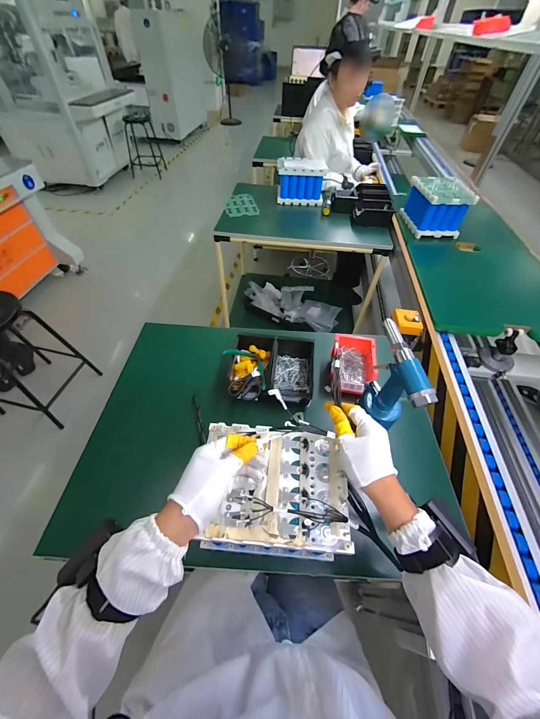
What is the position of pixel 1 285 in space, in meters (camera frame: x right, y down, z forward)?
(-1.995, -0.554, 2.063)

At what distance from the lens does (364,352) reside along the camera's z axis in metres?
0.797

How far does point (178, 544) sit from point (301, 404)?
1.397 ft

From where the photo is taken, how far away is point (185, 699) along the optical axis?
0.348 metres

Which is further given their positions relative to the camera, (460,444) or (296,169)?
(296,169)

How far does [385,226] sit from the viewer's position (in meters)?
1.423

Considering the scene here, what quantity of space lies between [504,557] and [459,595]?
0.996 feet

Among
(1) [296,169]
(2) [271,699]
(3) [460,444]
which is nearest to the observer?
(2) [271,699]

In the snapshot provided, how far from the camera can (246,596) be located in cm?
51.6

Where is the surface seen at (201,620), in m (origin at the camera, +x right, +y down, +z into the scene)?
(-0.119, 0.451, 0.479)

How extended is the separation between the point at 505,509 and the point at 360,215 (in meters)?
1.357

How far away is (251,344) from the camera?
0.783m

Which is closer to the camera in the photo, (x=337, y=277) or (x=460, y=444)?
(x=460, y=444)

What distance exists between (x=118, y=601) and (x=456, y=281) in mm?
1609

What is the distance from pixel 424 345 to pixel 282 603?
789mm

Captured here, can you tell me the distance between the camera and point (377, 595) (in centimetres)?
101.7

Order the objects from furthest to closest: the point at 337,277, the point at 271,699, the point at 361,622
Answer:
the point at 337,277
the point at 361,622
the point at 271,699

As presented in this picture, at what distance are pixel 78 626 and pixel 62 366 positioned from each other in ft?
7.148

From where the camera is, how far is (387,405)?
1.875 feet

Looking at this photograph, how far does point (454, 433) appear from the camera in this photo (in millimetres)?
692

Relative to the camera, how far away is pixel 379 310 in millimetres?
1688

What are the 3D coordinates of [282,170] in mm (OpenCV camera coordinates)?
(65, -997, 1464)
